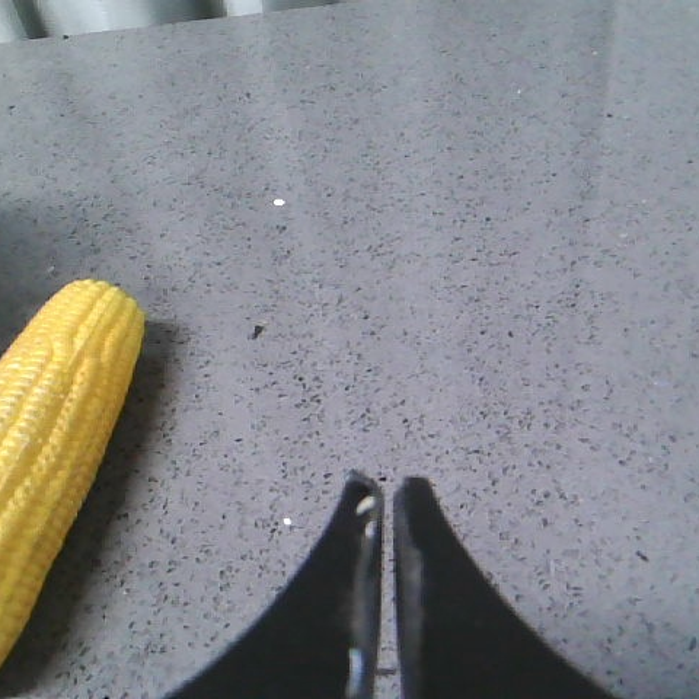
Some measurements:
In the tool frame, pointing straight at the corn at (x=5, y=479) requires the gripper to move down.
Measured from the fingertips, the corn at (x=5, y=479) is 0.160 m away.
